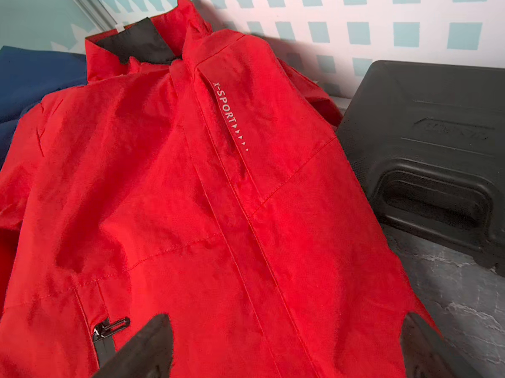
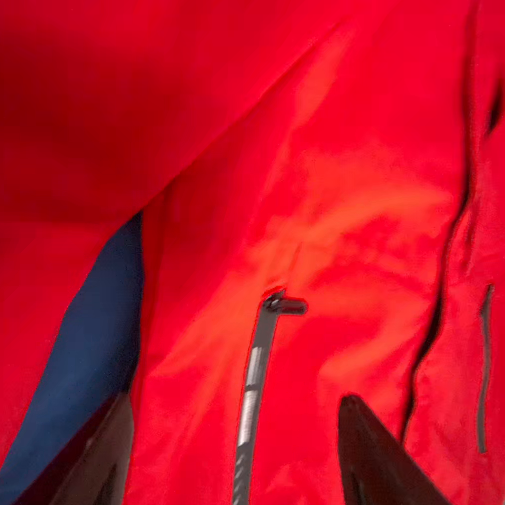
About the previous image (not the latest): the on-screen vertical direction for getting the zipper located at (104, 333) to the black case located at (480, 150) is up
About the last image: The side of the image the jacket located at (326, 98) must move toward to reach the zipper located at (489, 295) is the right.
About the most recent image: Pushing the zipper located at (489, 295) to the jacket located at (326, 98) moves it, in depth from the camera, closer
